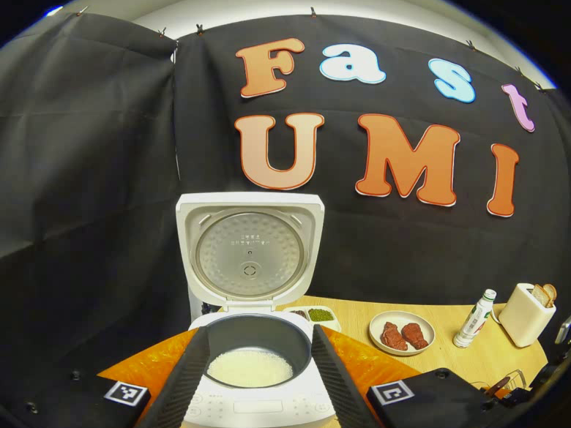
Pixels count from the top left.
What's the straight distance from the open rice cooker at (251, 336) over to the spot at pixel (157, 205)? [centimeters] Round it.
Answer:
69 cm
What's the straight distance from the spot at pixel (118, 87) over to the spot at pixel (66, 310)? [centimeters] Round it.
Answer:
84 cm
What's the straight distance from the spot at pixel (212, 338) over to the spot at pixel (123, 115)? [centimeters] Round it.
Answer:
82 cm
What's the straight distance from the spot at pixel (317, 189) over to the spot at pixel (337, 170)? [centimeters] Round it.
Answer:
10 cm
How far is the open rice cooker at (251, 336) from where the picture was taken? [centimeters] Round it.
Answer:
41 cm
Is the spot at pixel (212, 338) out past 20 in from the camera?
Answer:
no
